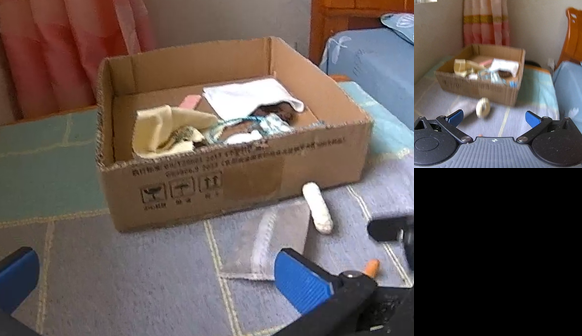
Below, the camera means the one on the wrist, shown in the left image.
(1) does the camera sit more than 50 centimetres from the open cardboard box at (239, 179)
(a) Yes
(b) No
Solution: (b)
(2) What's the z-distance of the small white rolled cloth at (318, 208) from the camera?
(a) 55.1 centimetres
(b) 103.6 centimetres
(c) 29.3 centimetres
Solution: (c)
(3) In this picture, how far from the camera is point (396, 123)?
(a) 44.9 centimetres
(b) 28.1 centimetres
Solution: (a)
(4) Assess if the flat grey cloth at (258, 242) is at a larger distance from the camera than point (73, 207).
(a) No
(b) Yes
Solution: (a)
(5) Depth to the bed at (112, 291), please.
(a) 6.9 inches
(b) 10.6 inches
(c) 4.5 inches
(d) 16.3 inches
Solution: (b)
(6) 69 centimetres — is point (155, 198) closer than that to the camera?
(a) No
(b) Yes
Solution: (b)
